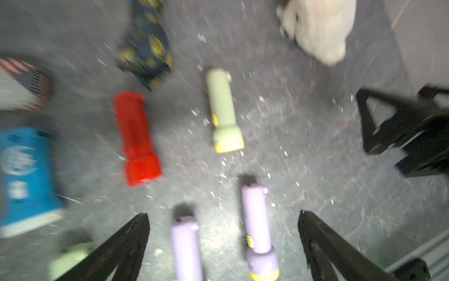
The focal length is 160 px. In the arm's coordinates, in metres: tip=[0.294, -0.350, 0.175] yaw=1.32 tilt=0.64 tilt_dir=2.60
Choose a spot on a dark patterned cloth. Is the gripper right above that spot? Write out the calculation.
Dark patterned cloth: at (146, 49)
Where the gripper would land: (203, 182)
Gap right in the picture: about -0.085 m
Gap up in the picture: about 0.178 m
Picture right, in the arm's axes = (cos(yaw), sin(yaw)) = (cos(1.32), sin(1.32)) = (0.248, 0.969)
Picture up, in the arm's axes = (-sin(yaw), cos(yaw)) = (-0.969, 0.248)
Move = gap right * picture right + gap up * picture up = -0.085 * (0.248, 0.969) + 0.178 * (-0.969, 0.248) = (-0.194, -0.038) m
New position = tip + move = (0.294, -0.350) + (-0.194, -0.038) = (0.100, -0.388) m
Length of the move = sqrt((-0.194)^2 + (-0.038)^2) = 0.198 m
Lined up (within 0.02 m)? 0.198 >= 0.02, so no
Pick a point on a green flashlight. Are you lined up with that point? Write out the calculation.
Green flashlight: at (223, 109)
Where the gripper would land: (203, 182)
Gap right in the picture: about 0.025 m
Gap up in the picture: about 0.102 m
Picture right, in the arm's axes = (cos(yaw), sin(yaw)) = (cos(1.32), sin(1.32)) = (0.248, 0.969)
Picture up, in the arm's axes = (-sin(yaw), cos(yaw)) = (-0.969, 0.248)
Move = gap right * picture right + gap up * picture up = 0.025 * (0.248, 0.969) + 0.102 * (-0.969, 0.248) = (-0.093, 0.050) m
New position = tip + move = (0.294, -0.350) + (-0.093, 0.050) = (0.201, -0.300) m
Length of the move = sqrt((-0.093)^2 + 0.050^2) = 0.106 m
Lined up (within 0.02 m)? 0.106 >= 0.02, so no
